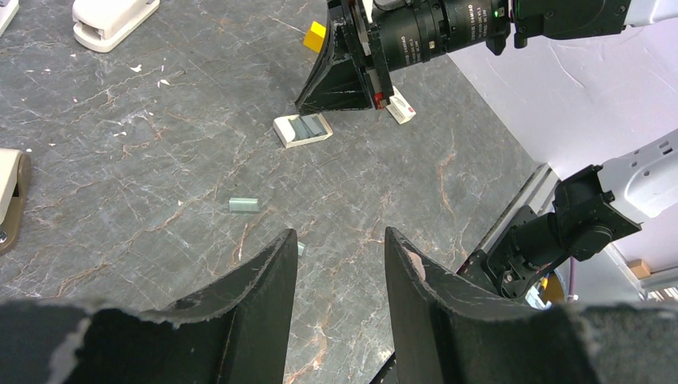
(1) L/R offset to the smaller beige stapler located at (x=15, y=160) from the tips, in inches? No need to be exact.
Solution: Left 8 inches
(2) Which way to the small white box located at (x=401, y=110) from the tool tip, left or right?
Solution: Right
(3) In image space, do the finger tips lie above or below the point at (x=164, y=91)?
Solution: Below
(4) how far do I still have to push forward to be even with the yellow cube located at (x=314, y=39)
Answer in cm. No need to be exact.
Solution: Approximately 37 centimeters
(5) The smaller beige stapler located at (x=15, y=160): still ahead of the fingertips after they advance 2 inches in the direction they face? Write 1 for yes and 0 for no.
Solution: 1
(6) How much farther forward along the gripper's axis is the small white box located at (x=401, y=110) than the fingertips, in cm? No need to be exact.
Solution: Approximately 32 centimeters
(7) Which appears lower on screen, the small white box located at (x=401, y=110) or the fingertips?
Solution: The fingertips
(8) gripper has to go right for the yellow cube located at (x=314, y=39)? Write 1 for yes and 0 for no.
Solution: 0
